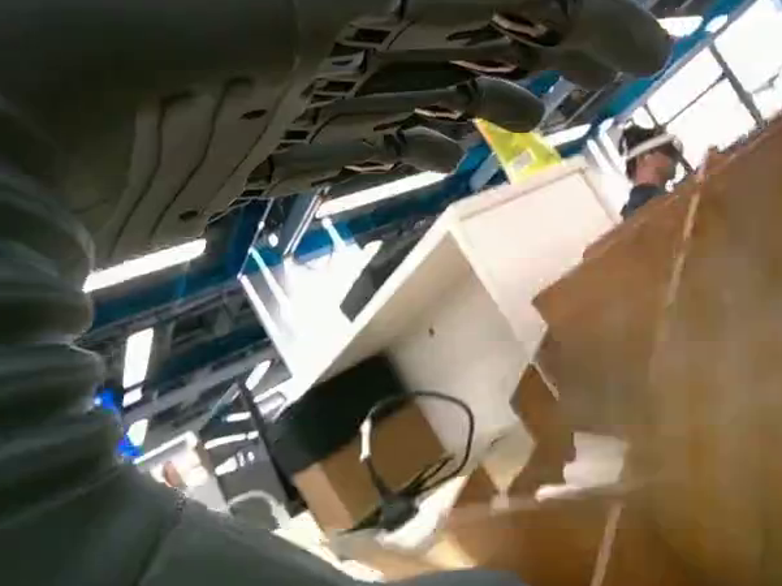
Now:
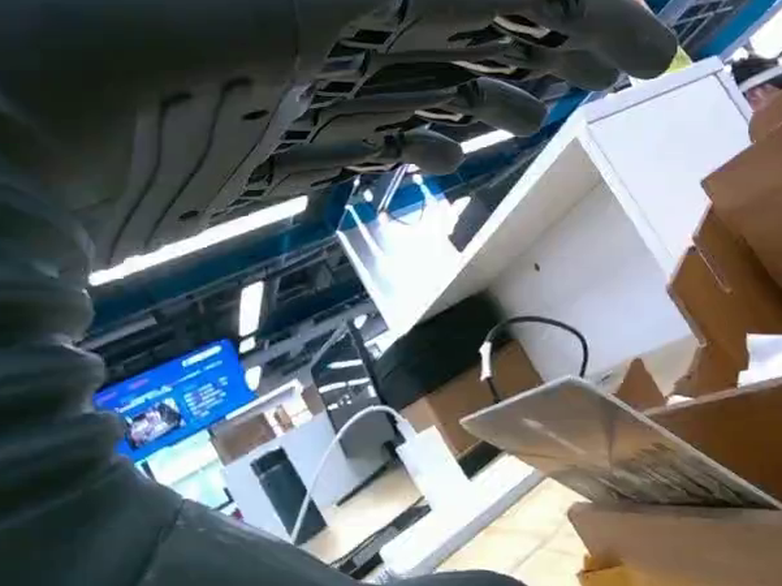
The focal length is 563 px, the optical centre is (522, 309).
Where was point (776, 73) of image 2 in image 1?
[662, 141]
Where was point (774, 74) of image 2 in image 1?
[660, 143]
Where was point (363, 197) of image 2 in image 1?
[268, 241]
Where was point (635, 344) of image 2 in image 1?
hidden
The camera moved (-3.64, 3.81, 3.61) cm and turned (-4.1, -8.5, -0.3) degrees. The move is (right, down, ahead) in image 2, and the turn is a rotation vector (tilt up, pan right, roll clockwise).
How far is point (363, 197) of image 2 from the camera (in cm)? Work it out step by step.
Match in image 1: (268, 241)
Lens distortion: small
With the camera's turn undone = (268, 241) rotated by (4.1, 8.5, 0.3) degrees = (361, 203)
Shift in y = 203 − 197 = 6 px, too small to triangulate
Depth ≈ 412.9 cm
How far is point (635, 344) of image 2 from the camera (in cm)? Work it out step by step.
Match in image 1: hidden, so can't triangulate
Depth ≈ 77.9 cm
